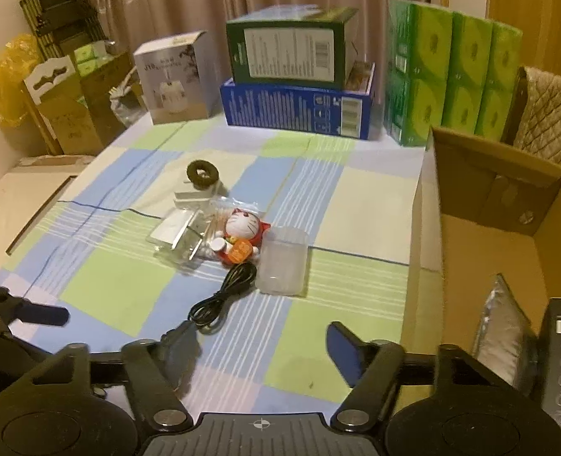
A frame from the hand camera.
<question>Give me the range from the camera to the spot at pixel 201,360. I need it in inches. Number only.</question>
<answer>10.9</answer>
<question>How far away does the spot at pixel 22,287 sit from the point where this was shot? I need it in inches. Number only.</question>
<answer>13.5</answer>
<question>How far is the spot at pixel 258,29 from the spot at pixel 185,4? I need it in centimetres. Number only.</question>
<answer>127.2</answer>
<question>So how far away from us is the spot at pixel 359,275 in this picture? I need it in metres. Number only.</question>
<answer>0.341</answer>
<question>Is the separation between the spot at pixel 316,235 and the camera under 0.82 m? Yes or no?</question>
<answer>Yes</answer>
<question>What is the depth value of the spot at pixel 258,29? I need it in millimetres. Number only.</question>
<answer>444</answer>
